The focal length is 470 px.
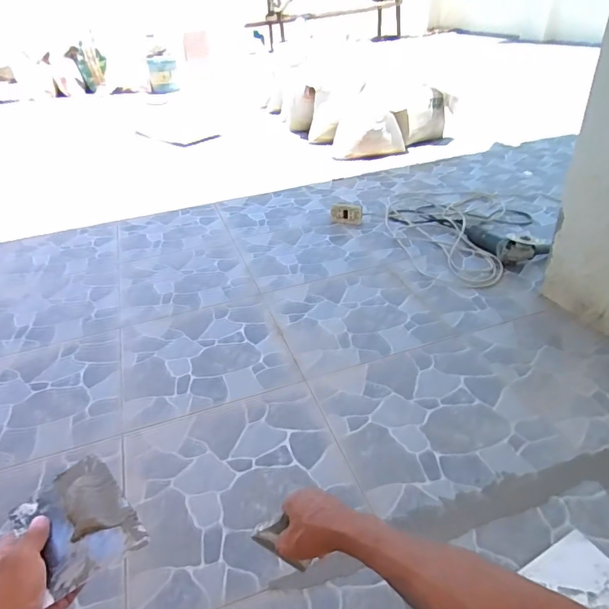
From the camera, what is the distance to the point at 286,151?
259.3cm

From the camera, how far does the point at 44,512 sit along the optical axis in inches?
17.92

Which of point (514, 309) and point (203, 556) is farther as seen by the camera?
point (514, 309)

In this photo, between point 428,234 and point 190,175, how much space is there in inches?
63.53

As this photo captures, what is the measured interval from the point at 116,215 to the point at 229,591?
2348 mm

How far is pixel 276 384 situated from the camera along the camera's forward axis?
105.2 centimetres

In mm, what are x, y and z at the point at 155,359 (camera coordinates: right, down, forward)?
(-368, 137, 1153)

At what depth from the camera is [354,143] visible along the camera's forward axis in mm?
2266

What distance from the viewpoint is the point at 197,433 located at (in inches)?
37.50

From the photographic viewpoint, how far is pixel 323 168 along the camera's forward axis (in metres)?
2.332

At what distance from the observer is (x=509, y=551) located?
28.24 inches

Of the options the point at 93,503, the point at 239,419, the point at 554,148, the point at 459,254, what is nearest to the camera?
the point at 93,503

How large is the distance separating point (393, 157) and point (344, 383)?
1.754 metres

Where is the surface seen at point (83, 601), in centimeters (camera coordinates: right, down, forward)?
(-32.7, 43.8, 68.9)

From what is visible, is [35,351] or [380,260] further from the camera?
[380,260]

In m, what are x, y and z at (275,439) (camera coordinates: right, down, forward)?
(-0.058, 0.267, 0.924)

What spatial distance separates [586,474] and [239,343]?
78.6cm

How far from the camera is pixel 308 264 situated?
4.944 feet

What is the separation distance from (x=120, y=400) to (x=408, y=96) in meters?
2.011

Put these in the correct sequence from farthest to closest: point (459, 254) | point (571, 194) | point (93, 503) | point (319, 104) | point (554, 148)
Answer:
point (319, 104), point (554, 148), point (459, 254), point (571, 194), point (93, 503)

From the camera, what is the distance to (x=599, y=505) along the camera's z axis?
2.545 feet

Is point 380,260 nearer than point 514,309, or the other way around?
point 514,309

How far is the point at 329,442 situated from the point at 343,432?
0.035 meters
